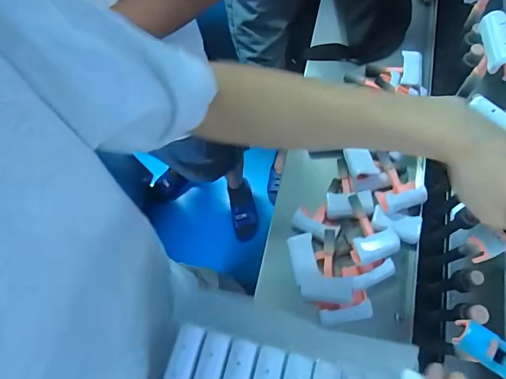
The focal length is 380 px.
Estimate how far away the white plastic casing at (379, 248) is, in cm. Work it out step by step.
Opposite edges: (356, 253), (399, 238)
True size ≈ 6.9 cm
Size in the image = √((399 - 356)² + (253 - 238)²) = 46 px
Depth = focal length · true size / size in the image = 380 · 6.9 / 46 = 57.0 cm
